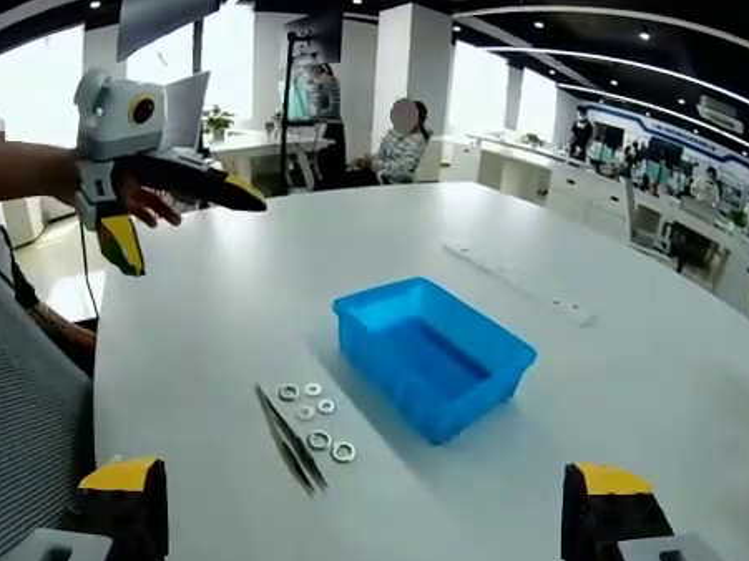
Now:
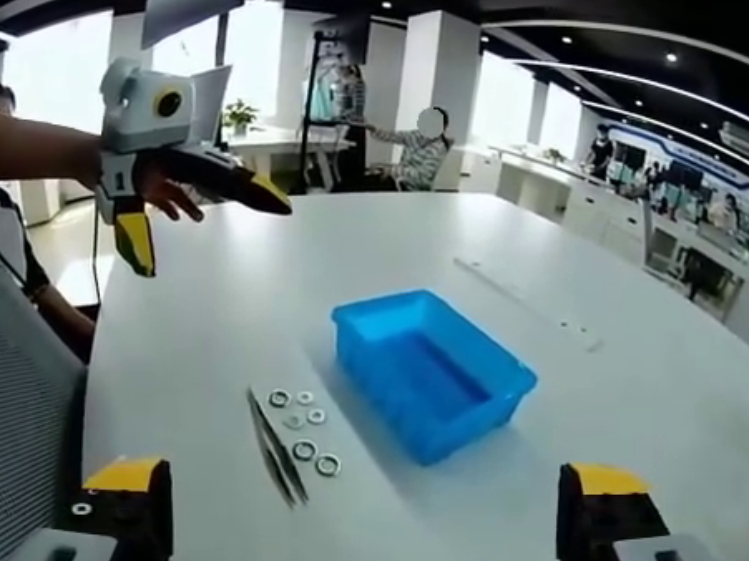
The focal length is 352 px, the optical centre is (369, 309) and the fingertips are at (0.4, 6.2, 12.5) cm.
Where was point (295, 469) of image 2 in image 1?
[311, 459]
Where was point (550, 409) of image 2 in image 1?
[550, 383]
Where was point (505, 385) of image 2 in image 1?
[506, 363]
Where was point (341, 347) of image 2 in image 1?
[344, 338]
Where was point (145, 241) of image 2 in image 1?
[131, 242]
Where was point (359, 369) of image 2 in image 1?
[364, 358]
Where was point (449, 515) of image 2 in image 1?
[460, 491]
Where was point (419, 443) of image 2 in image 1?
[429, 424]
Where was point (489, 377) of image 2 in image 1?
[489, 356]
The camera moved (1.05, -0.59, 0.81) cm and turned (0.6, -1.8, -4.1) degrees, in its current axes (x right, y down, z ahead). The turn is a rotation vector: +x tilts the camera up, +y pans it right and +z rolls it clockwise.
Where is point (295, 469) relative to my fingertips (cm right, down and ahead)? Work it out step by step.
Match in image 1: (311, 459)
Lens distortion: too large to triangulate
Depth by eye ≈ 23.8 cm
Right of the camera ≈ -5.5 cm
Down from the camera ≈ 11.9 cm
Offset = (right, down, depth) − fingertips = (-5.5, 11.9, 23.8) − (0.4, 6.2, 12.5) = (-5.9, 5.7, 11.3) cm
Between the fingers? no
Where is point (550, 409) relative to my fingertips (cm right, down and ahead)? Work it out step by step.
Match in image 1: (550, 383)
Lens distortion: too large to triangulate
Depth by eye ≈ 31.6 cm
Right of the camera ≈ 18.6 cm
Down from the camera ≈ 10.2 cm
Offset = (right, down, depth) − fingertips = (18.6, 10.2, 31.6) − (0.4, 6.2, 12.5) = (18.2, 4.0, 19.1) cm
Between the fingers? no
